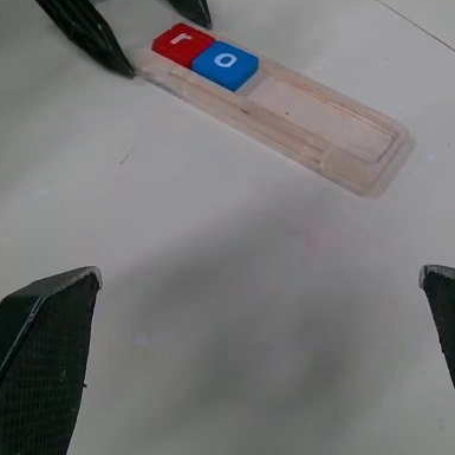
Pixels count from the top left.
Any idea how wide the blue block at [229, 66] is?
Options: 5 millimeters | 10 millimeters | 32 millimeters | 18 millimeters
32 millimeters
